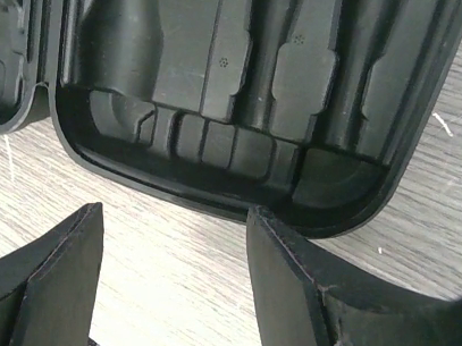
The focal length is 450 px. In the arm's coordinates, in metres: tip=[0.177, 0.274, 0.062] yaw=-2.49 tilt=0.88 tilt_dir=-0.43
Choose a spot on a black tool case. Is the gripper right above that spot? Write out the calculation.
Black tool case: pixel (229, 48)
Spot straight below the gripper: (199, 204)
Error right in the image ≈ 0.008 m
Error up in the image ≈ 0.057 m
Image right, in the arm's axes = (cos(yaw), sin(yaw)) = (cos(-2.49), sin(-2.49)) = (-0.795, -0.606)
Image up, in the arm's axes = (-sin(yaw), cos(yaw)) = (0.606, -0.795)
Move = error right × image right + error up × image up = 0.008 × (-0.795, -0.606) + 0.057 × (0.606, -0.795) = (0.028, -0.050) m
New position = tip + move = (0.177, 0.274) + (0.028, -0.050) = (0.205, 0.224) m
Length of the move = √(0.028² + (-0.050)²) = 0.057 m
Lined up (within 0.02 m)? 0.057 ≥ 0.02, so no
